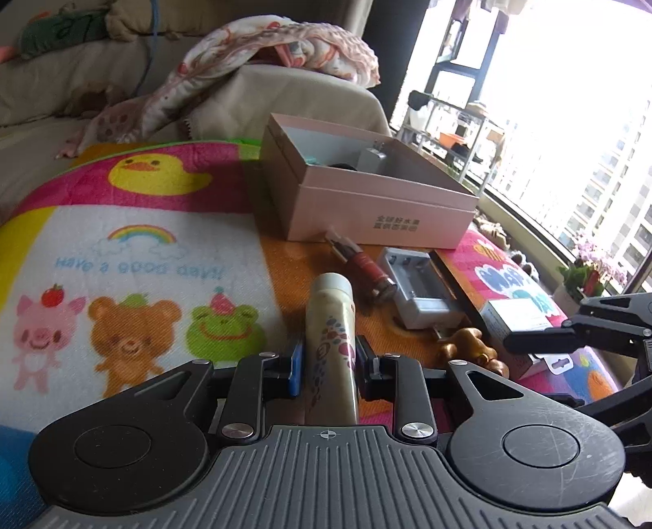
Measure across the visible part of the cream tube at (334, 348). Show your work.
Actual size ~ 2.0 cm
Opposite edges: (306, 350), (355, 348)
Size in pixels = sqrt((355 - 306)**2 + (350 - 348)**2) = 49 px
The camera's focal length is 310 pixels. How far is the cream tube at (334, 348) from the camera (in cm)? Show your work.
Depth = focal length * actual size / size in pixels = 310 * 2.0 / 49 = 12.7 cm
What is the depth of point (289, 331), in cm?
17.5
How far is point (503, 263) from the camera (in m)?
0.333
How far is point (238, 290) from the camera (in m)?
0.189
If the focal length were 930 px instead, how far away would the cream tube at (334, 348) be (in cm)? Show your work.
Depth = focal length * actual size / size in pixels = 930 * 2.0 / 49 = 38.0 cm
